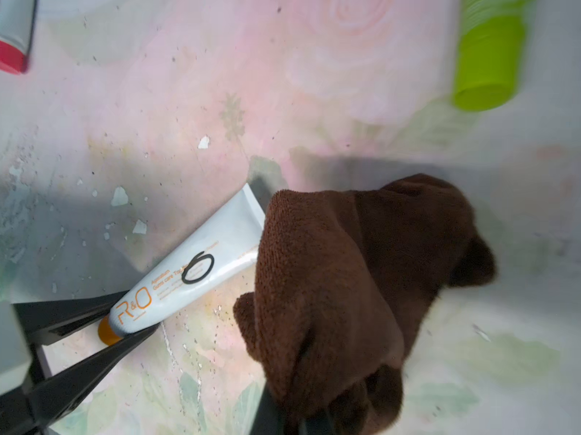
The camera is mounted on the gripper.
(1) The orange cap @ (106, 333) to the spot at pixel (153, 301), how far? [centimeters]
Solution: It comes to 4.6 cm.
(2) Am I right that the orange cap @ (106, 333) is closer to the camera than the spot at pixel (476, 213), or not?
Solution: No
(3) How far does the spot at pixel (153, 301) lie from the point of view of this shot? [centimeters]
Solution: The spot at pixel (153, 301) sits about 18.2 cm away.
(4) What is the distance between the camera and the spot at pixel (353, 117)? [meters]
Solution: The spot at pixel (353, 117) sits about 0.173 m away.
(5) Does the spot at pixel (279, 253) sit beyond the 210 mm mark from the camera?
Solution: No
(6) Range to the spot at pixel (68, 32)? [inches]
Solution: 9.6 in.
